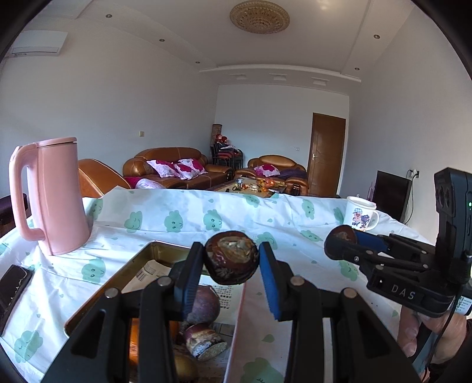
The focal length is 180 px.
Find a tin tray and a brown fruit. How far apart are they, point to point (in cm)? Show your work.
Tin tray: pixel (165, 250), depth ≈ 25.9 cm
Brown fruit: pixel (231, 258), depth ≈ 10.5 cm
Difference across the image ≈ 11.1 cm
Depth difference = 25.9 - 10.5 = 15.4 cm
Total distance = √(difference across the image² + depth difference²) = √(11.1² + 15.4²) = 19.0 cm
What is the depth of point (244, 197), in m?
0.47
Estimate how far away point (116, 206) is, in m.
0.38
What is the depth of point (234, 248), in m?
0.11
